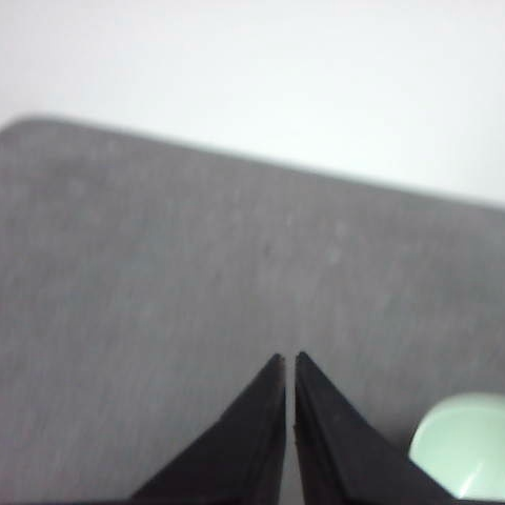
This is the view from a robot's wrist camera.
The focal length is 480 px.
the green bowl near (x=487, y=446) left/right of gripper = right
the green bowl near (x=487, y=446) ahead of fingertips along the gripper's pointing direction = 14cm
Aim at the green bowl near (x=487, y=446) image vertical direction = down
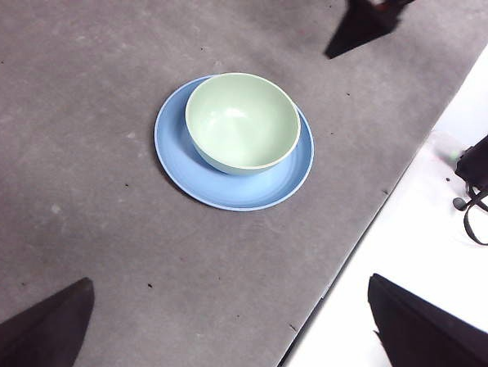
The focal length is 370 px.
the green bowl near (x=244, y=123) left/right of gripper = right
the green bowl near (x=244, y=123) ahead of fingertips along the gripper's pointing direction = 39cm
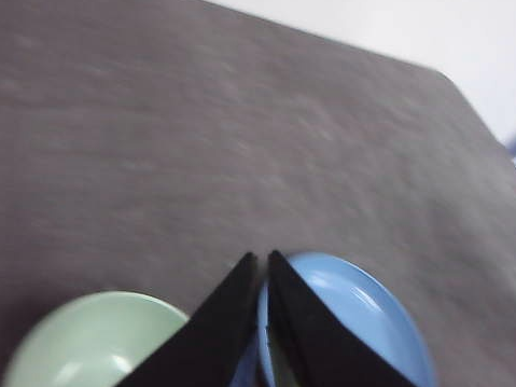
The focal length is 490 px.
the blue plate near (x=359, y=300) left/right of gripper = right
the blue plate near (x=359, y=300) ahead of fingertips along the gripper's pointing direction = 33cm
